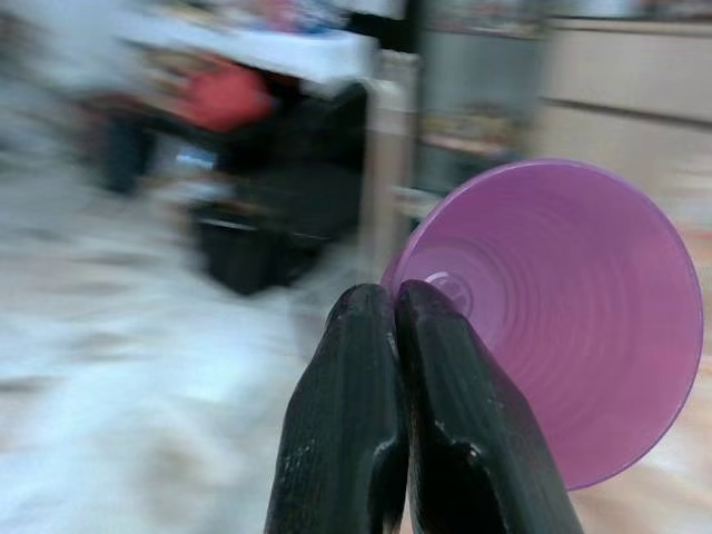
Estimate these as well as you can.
Prompt: Farther one, pixel (513, 280) or pixel (620, 200)?
Response: My answer is pixel (513, 280).

Prompt: Measure pixel (522, 329) to pixel (646, 246), straight line. (in cm)
Response: Estimated: 4.6 centimeters.

Prompt: Work out how far pixel (646, 246) is from the camera's viewpoint. (in cm)
Response: Around 11.5 centimeters.

Prompt: Pixel (593, 381) is how far from the camera (cm)?
Response: That's 12.5 centimeters.

Prompt: Between pixel (593, 381) and pixel (478, 304), what's the distance (cm)?
Response: Roughly 4.2 centimeters in a straight line.

Prompt: Between pixel (620, 200) and pixel (517, 304), what's the distance (cm)?
Response: I'd say 4.8 centimeters.

Prompt: In this picture, how far from the camera is pixel (478, 304) (cm)?
Response: The depth is 15.4 centimeters.

Prompt: Can you tell how far pixel (517, 304) is from the camera (cm)?
Response: It's 14.8 centimeters away.

